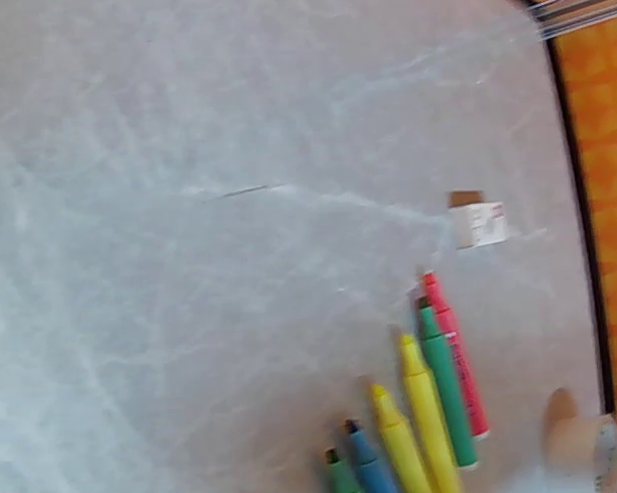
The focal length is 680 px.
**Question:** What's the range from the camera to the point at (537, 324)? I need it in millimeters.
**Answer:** 566 millimeters or so.

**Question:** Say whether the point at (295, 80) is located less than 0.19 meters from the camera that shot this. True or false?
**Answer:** False.

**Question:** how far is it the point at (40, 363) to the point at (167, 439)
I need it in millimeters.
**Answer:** Looks like 65 millimeters.

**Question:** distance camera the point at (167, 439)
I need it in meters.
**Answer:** Depth: 0.271 meters.

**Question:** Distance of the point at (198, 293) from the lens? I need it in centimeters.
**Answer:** Looks like 29.7 centimeters.

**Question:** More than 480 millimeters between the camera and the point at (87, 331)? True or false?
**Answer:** False.

